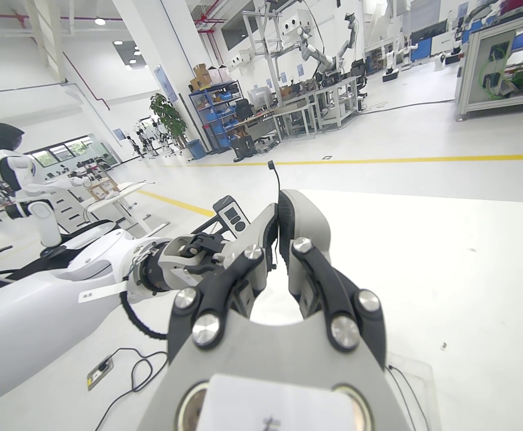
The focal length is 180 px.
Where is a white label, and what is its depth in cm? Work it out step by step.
Position in the image: (237, 403)
Edge pixels: (204, 402), (351, 402)
Span in pixels = 351 - 204 = 147 px
Actual span ≈ 3.6 cm
Depth = focal length · actual span / span in pixels = 180 · 3.6 / 147 = 4.4 cm
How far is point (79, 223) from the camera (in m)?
2.600
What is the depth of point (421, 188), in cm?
156.3
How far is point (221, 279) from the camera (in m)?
0.072
